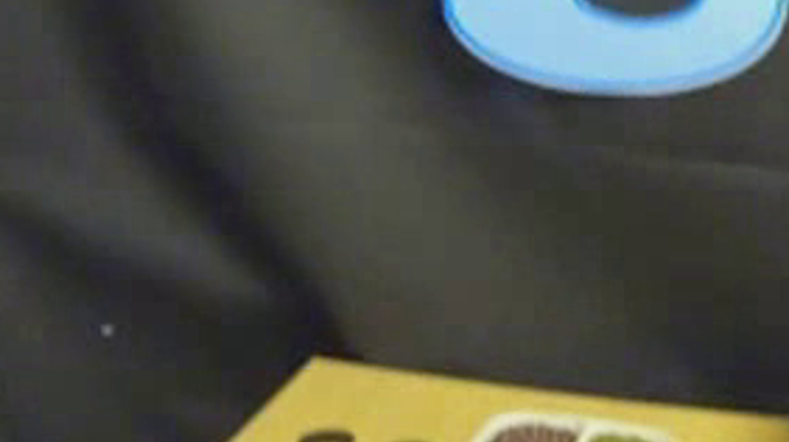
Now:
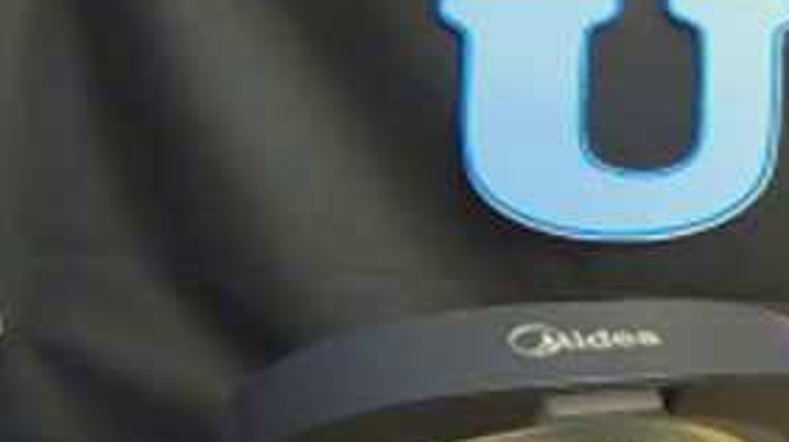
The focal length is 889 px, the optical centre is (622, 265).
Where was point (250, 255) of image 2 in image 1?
[207, 104]
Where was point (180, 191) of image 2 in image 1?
[134, 35]
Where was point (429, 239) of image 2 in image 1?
[399, 83]
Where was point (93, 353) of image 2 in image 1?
[37, 207]
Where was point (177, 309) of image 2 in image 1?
[130, 161]
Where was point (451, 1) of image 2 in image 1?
out of view
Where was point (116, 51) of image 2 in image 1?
out of view
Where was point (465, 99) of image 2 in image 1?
out of view
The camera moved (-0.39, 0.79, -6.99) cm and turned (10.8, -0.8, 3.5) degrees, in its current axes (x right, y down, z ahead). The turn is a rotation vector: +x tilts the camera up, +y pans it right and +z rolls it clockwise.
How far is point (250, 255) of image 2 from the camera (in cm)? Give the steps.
In image 1: (207, 104)
Lens distortion: too large to triangulate
Depth by eye ≈ 82.6 cm
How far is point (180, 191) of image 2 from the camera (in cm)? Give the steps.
In image 1: (134, 35)
Lens distortion: too large to triangulate
Depth by eye ≈ 80.7 cm
